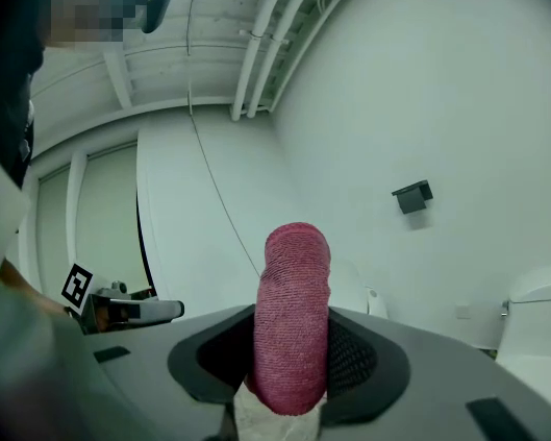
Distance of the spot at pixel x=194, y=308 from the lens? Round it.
approx. 1.2 m
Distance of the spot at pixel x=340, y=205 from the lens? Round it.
approx. 1.2 m
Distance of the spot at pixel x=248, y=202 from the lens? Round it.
approx. 1.5 m
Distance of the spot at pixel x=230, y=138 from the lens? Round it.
approx. 1.6 m
